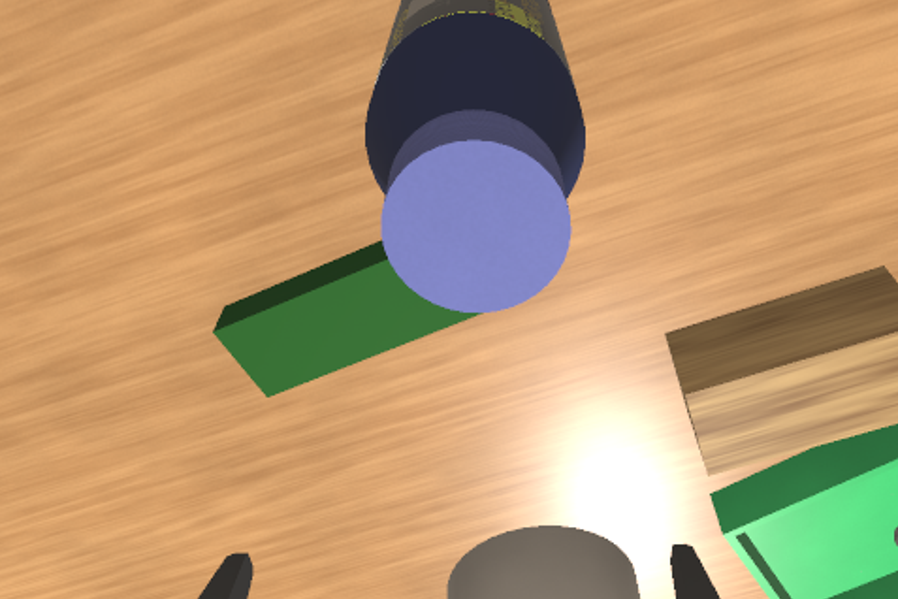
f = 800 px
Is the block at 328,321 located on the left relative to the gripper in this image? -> yes
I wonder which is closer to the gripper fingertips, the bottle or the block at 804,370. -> The bottle — that one's closer.
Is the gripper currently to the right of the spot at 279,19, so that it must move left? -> yes
